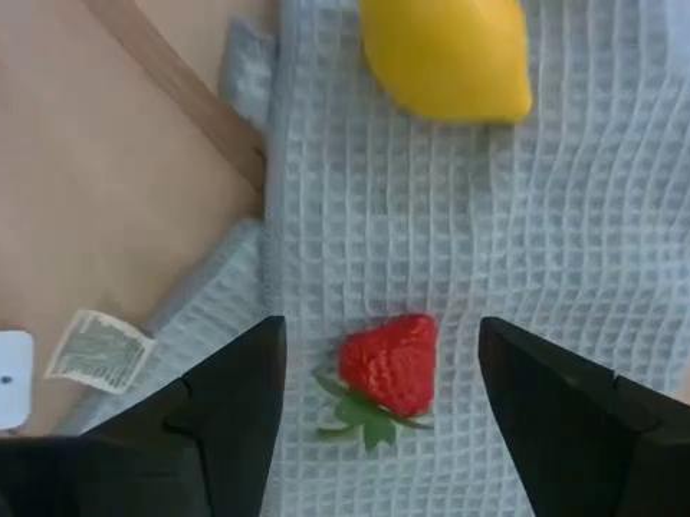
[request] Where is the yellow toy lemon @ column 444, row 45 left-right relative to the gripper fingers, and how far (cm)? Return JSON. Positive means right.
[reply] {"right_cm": 1.8}
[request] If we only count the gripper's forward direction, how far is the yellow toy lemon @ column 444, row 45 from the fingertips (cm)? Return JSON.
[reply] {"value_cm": 5.9}
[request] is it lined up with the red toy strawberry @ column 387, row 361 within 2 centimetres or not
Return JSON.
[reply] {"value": false}
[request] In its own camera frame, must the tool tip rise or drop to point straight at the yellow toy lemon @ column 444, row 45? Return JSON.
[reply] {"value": "up"}
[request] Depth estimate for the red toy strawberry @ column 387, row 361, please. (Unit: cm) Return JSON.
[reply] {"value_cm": 16.7}
